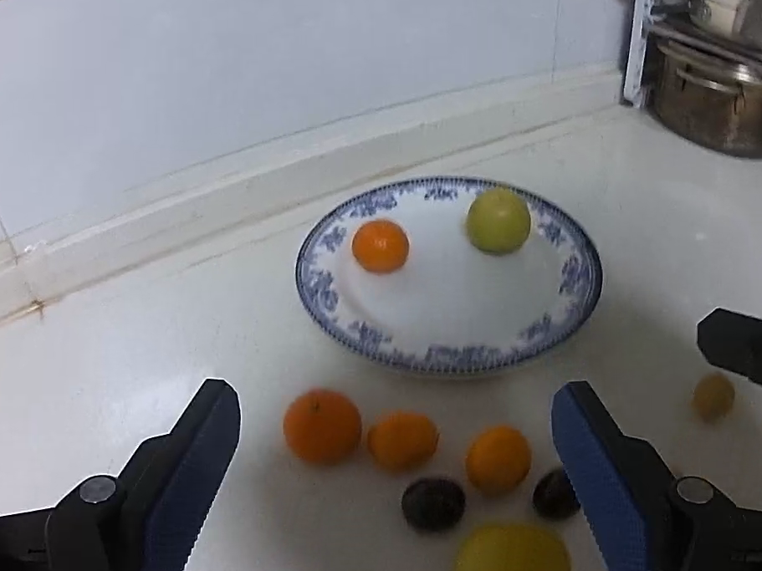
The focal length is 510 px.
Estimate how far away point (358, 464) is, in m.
0.251
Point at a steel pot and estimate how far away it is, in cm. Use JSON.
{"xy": [715, 102], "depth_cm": 48.2}
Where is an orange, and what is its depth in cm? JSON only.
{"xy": [319, 423], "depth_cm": 23.9}
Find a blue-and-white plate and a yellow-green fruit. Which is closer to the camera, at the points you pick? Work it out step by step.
Blue-and-white plate: pixel (459, 310), depth: about 33.6 cm
Yellow-green fruit: pixel (510, 570), depth: about 16.3 cm
Depths: 16.3 < 33.6
Closer: yellow-green fruit
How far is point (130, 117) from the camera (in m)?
0.343
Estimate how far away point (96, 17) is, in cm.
29.0
